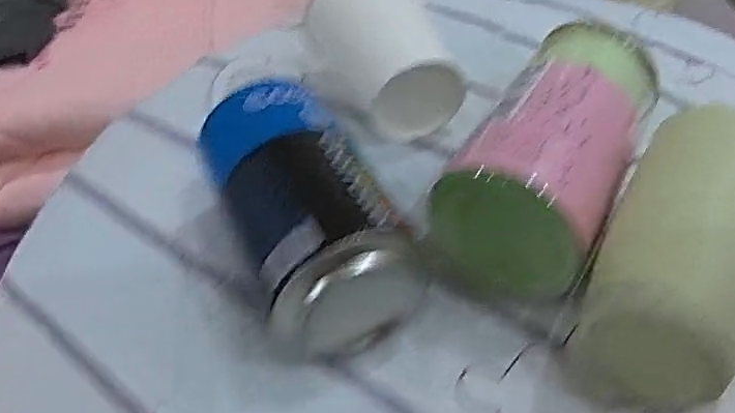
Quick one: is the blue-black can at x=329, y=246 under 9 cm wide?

yes

